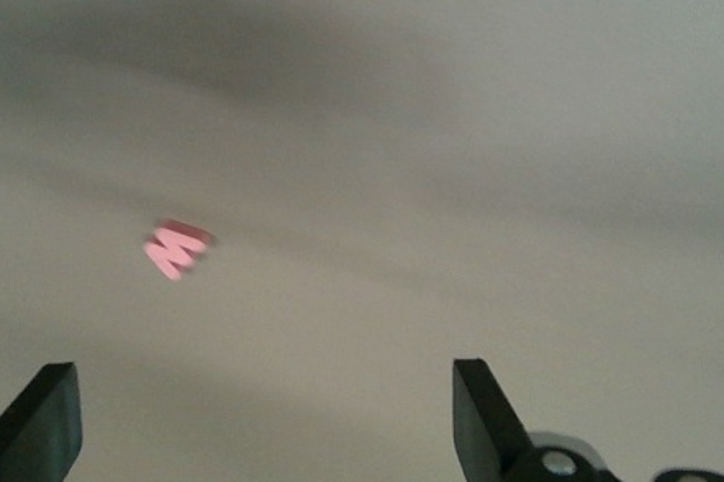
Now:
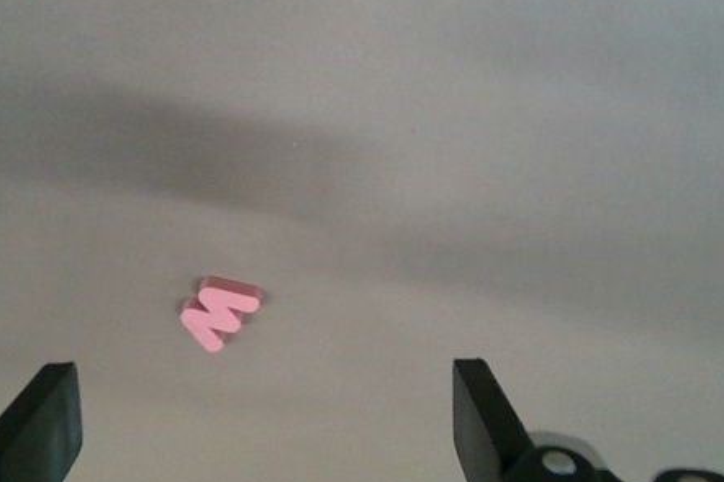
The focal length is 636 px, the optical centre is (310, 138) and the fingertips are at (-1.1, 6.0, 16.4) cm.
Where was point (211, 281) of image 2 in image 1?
[167, 223]
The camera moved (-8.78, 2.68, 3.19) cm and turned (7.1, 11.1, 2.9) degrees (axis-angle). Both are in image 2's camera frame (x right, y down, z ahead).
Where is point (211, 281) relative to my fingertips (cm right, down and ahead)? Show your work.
In image 1: (167, 223)
Lens distortion: small
Without the rotation = (167, 223) rotated by (-7.1, -11.1, -2.9) degrees = (31, 325)
Shift in x = 31 - 211 = -180 px
Pixels from centre = 31 - 310 = -279 px
Depth = (focal length * move right - pixels from centre * move ahead) / shift = (636 * (-8.78) - (-279) * 3.19) / (-180) = (-5584.08 - (-890.01)) / (-180) = -4694.07 / (-180) = 26.1 cm
Right of the camera = (x - centre x) * depth / focal length = (211 - 310) * 26.1 / 636 = -4.1 cm
Down from the camera = (y - centre y) * depth / focal length = (281 - 138) * 26.1 / 636 = 5.9 cm
Offset = (right, down, depth) - fingertips = (-4.1, 5.9, 26.1) - (-1.1, 6.0, 16.4) = (-3.0, -0.1, 9.7) cm
Between the fingers? no
